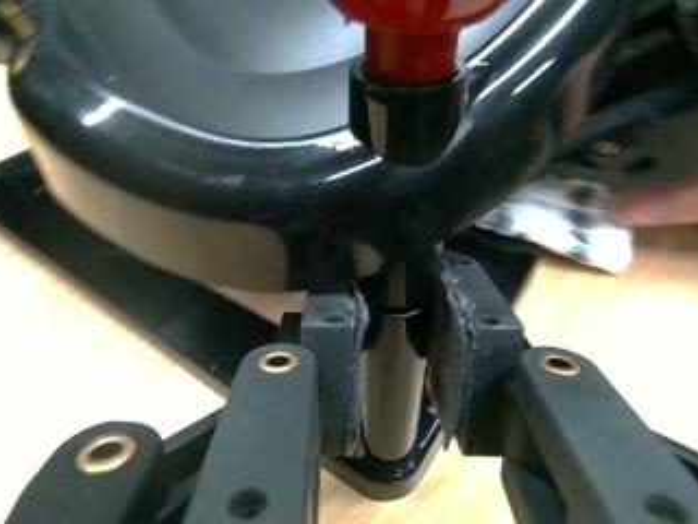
So how far away from us is the black post at (395, 378) in this picture?
a) 45.8 cm b) 21.0 cm c) 99.8 cm d) 9.6 cm
d
Which is closer to the camera if you compare the point at (267, 306) and the point at (576, 380)?
a) the point at (576, 380) b) the point at (267, 306)
a
am i right that the point at (326, 433) is further from camera than the point at (686, 173)
a) No b) Yes
a
